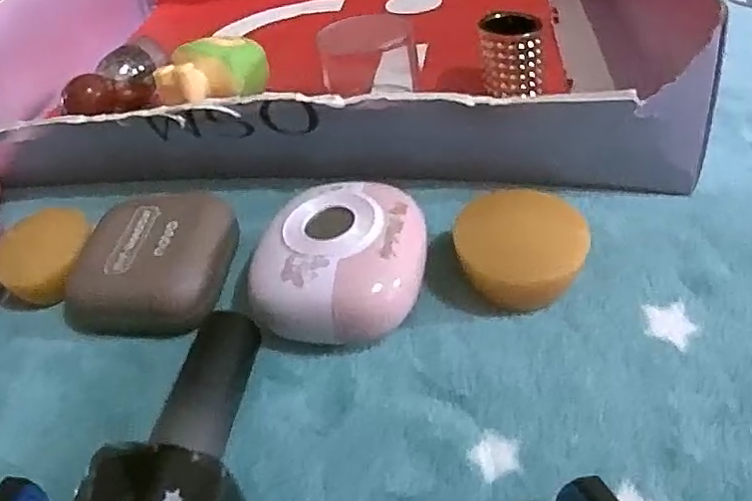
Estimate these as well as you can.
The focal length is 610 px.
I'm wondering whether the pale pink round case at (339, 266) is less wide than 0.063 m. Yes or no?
yes
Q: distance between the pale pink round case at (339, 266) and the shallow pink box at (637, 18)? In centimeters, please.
My estimate is 20.4 cm.
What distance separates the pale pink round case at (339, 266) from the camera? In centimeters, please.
Approximately 14.6 cm.
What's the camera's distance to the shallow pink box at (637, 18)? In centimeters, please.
Looks like 22.4 cm.
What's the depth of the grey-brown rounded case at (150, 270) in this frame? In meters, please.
0.168 m or so.
